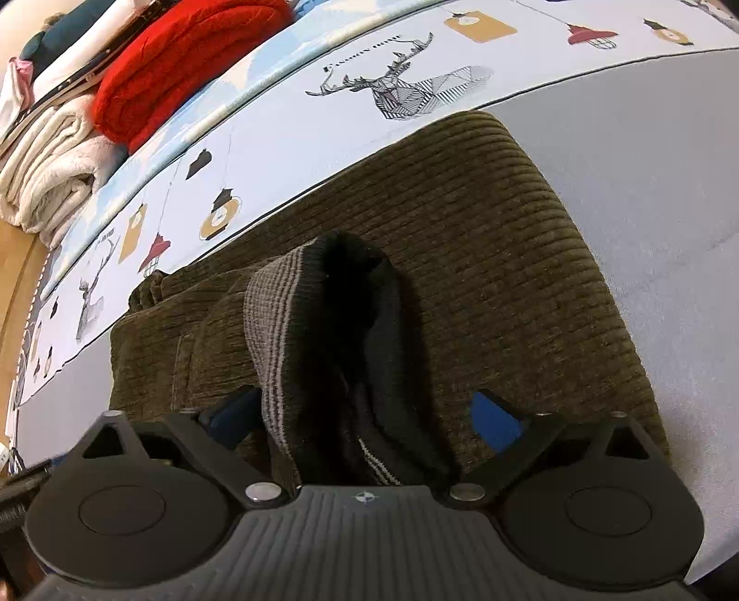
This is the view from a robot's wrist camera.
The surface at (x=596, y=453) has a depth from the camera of 0.06 metres.
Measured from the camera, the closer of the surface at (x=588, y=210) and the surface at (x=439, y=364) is the surface at (x=439, y=364).
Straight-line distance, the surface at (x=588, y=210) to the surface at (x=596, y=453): 0.17 metres.
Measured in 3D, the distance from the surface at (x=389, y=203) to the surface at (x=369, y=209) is 0.01 metres.
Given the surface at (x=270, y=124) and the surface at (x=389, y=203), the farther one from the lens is the surface at (x=270, y=124).
